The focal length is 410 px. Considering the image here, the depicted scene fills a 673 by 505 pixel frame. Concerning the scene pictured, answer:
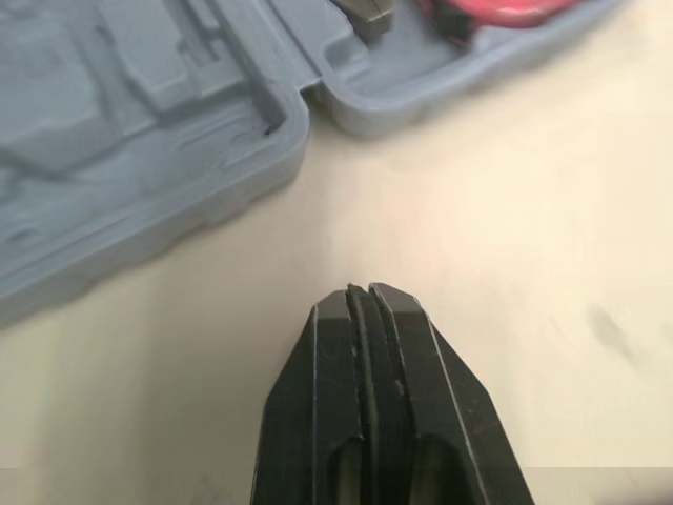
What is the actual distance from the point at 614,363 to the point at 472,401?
9.3cm

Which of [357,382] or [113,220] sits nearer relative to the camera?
[357,382]

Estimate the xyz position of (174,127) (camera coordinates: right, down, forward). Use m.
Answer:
(-0.053, -0.041, 0.133)

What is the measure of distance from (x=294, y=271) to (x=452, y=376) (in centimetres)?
7.5

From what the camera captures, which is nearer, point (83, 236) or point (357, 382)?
point (357, 382)

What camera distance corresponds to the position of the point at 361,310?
7.6cm

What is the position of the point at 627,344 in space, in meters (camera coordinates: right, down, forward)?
(0.092, 0.028, 0.128)

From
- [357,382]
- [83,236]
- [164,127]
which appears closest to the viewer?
[357,382]

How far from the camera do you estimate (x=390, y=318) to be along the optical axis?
0.073 m

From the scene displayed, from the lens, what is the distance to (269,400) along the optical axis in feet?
0.205

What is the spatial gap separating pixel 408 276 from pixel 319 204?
0.038 meters

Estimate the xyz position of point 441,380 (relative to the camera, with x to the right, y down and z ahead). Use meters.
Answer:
(0.016, 0.019, 0.063)

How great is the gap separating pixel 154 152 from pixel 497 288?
0.118m

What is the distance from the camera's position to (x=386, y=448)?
57 mm

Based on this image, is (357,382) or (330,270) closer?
(357,382)

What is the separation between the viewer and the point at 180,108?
0.135 meters

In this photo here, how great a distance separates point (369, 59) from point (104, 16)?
92 mm

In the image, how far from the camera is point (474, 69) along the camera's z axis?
5.54 inches

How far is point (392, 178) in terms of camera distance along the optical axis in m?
0.142

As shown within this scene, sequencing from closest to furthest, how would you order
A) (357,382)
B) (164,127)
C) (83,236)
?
(357,382), (83,236), (164,127)

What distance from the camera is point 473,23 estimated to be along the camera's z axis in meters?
0.144

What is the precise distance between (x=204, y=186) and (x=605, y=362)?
132mm

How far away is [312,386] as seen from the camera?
6.2 cm
